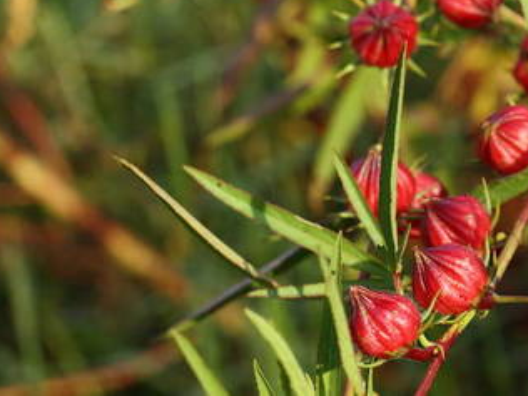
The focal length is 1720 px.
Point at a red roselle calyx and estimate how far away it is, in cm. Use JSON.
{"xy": [448, 278], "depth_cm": 55.9}
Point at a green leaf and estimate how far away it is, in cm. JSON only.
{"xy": [391, 157], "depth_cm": 56.3}
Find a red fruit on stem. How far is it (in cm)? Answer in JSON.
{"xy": [512, 139], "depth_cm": 60.3}
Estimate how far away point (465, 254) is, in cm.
56.1
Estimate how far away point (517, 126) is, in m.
0.603
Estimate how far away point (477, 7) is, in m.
0.639
